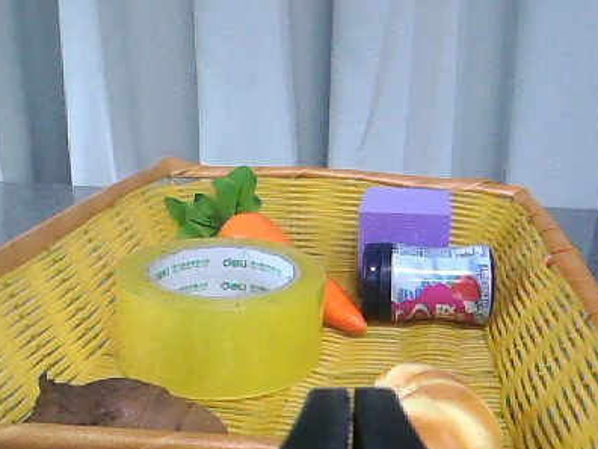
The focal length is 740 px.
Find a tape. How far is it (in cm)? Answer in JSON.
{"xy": [219, 316], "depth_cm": 35.0}
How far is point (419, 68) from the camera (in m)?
0.70
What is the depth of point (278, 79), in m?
0.73
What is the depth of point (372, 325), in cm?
45.4
